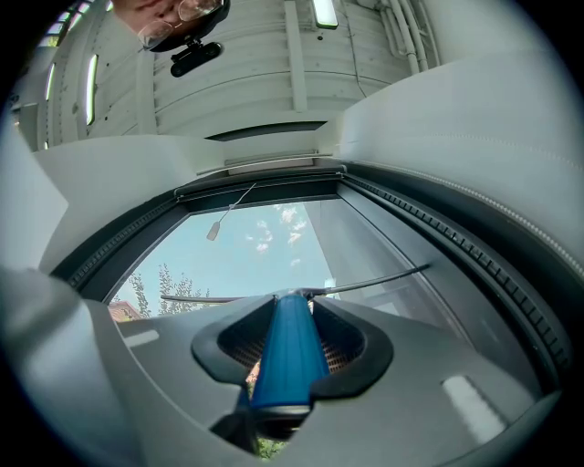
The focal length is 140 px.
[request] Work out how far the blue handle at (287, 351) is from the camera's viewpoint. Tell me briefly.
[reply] Its depth is about 2.4 inches.
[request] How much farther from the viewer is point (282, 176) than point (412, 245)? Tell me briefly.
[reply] Approximately 10.9 inches.
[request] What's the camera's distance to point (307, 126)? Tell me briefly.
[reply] Its depth is about 41.7 inches.
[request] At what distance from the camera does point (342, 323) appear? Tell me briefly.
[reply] Point (342, 323) sits about 2.6 inches away.
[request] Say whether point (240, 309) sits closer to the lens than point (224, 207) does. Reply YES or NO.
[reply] YES
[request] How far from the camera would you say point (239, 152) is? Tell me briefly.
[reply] Point (239, 152) sits about 39.8 inches away.
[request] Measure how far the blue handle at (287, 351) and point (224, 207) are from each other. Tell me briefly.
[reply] 21.8 inches or so.
